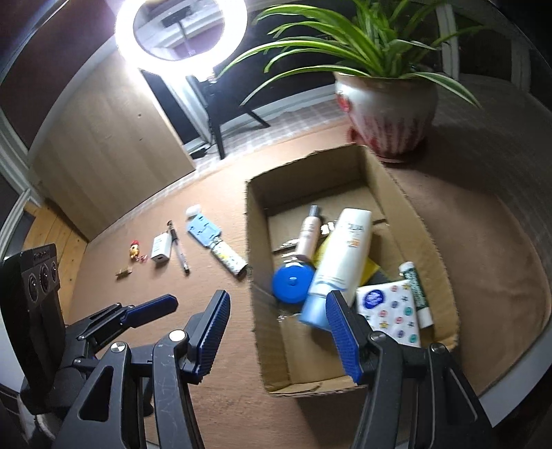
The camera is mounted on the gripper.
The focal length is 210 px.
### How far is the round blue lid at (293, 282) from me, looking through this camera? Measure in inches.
Depth: 9.1in.

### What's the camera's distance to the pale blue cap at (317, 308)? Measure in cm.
18.9cm, roughly.

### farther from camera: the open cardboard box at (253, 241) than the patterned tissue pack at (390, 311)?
Yes.

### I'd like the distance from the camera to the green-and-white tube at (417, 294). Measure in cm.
16.9cm or so.

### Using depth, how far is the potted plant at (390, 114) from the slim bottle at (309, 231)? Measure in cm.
My estimate is 18.7cm.

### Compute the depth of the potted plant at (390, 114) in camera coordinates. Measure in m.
Its depth is about 0.208m.

